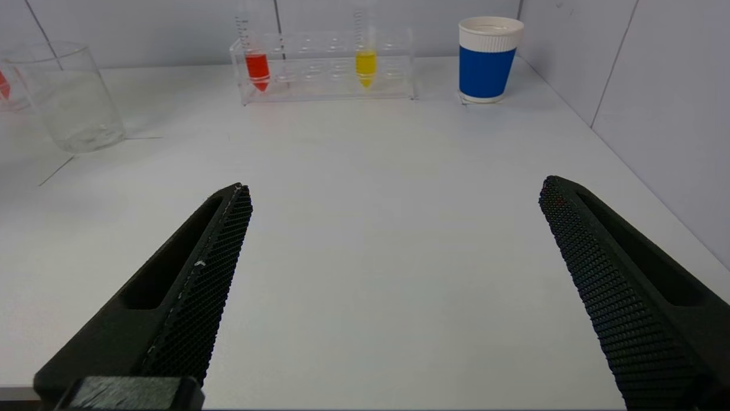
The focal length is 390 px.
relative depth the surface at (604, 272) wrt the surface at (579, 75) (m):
-0.373
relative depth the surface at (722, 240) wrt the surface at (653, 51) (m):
-0.061
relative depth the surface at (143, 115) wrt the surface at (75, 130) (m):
0.089
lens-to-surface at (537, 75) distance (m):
0.576
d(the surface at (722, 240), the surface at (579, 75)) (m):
0.259
